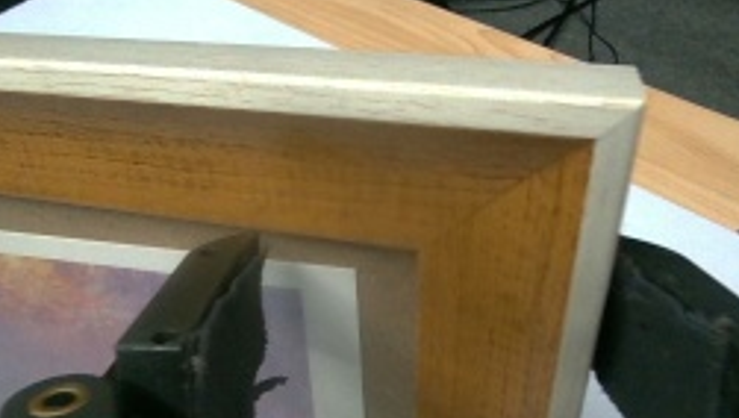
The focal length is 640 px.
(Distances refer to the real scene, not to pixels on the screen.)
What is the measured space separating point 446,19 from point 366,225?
404 millimetres

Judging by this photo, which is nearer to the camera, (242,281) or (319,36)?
(242,281)

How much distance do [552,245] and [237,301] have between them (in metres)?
0.041

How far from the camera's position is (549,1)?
150.9 cm

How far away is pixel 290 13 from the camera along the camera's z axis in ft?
1.610

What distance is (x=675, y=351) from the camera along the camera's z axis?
0.075 metres

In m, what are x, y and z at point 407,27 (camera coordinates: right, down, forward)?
(0.027, -0.128, 0.464)

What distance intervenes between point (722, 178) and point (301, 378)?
0.303 metres

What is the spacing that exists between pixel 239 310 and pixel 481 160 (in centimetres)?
3.6

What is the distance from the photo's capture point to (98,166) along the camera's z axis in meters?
0.103

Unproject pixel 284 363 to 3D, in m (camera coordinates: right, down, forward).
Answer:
(-0.015, 0.027, 0.111)

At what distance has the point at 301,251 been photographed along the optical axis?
0.317ft

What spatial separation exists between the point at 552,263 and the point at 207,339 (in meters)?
0.045

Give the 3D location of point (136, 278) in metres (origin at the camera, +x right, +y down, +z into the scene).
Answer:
(-0.043, 0.013, 0.116)

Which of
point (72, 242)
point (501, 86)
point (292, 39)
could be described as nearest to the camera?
point (501, 86)

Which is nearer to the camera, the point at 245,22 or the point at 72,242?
the point at 72,242

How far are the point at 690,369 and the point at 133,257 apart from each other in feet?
0.294

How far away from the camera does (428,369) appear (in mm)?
98

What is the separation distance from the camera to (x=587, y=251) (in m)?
0.082

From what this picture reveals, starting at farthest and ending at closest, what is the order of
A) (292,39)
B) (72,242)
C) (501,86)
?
(292,39) > (72,242) > (501,86)

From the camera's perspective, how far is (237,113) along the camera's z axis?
8.9 cm

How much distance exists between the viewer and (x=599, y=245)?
0.081 metres

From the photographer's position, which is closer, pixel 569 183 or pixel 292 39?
pixel 569 183
